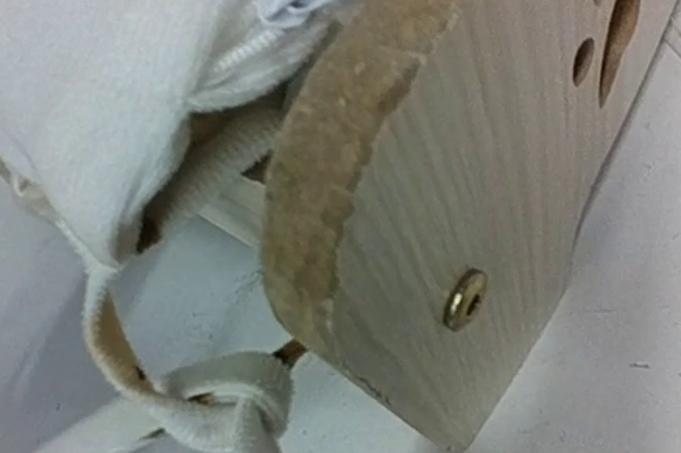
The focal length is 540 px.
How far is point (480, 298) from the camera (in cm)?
9.8
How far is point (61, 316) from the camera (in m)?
0.281
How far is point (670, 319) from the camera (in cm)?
15.9
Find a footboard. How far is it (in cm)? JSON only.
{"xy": [469, 147], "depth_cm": 6.9}
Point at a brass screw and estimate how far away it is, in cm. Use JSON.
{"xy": [465, 298], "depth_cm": 9.0}
